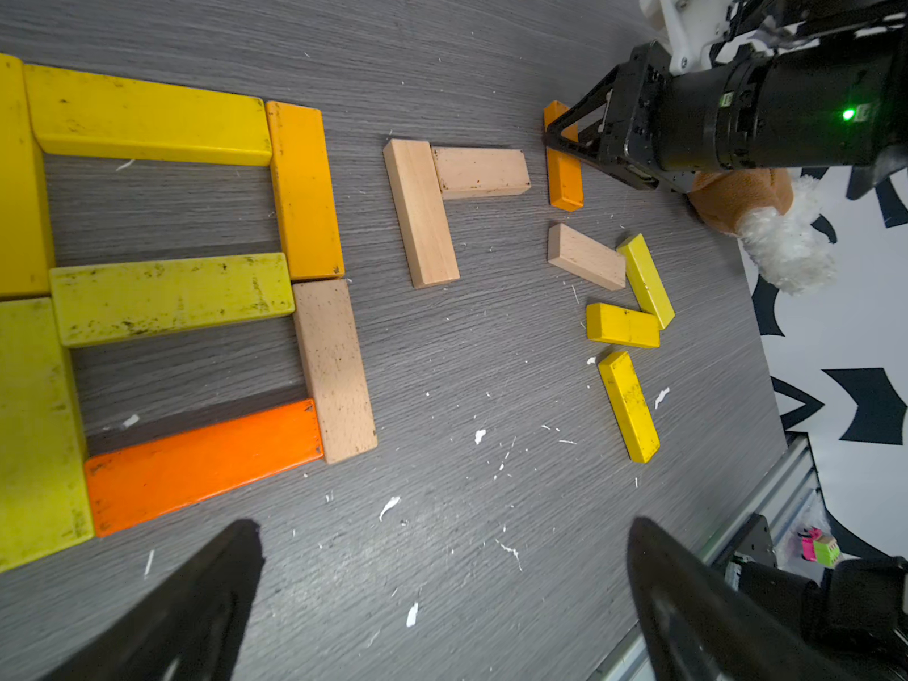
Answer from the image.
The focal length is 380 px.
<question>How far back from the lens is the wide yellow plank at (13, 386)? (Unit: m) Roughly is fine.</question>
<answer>~0.14 metres.</answer>
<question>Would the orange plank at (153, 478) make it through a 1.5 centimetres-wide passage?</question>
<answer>No.</answer>
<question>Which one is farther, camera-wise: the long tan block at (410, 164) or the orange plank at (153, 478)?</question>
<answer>The long tan block.</answer>
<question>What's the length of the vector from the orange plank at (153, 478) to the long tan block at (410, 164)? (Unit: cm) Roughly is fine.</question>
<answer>~21 centimetres.</answer>
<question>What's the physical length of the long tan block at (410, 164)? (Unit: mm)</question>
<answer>~90 millimetres.</answer>
